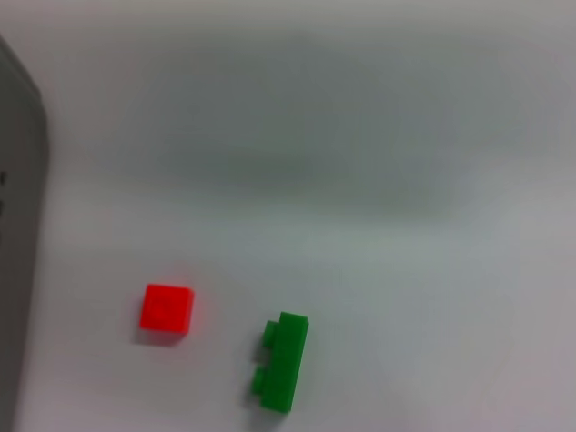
[request] Distance to the spot at (x=153, y=63) exceeds distance to the spot at (x=116, y=308) by how much? Use metres. Reply in plain English.
[reply] 0.033 meters.
[request] Distance to the spot at (x=57, y=125) exceeds distance to the green block at pixel (x=282, y=363) by how much? Use metres. Reply in plain English.
[reply] 0.040 meters.
[request] Distance to the spot at (x=225, y=101) exceeds distance to the spot at (x=122, y=356) by how much? Use metres. Reply in plain English.
[reply] 0.031 meters.
[request] What's the camera depth reading for the spot at (x=530, y=250)? Use metres. Reply in plain English.
[reply] It's 0.208 meters away.
[request] Can you tell if the spot at (x=240, y=223) is more than 0.097 meters away from the camera? True or false?
[reply] true
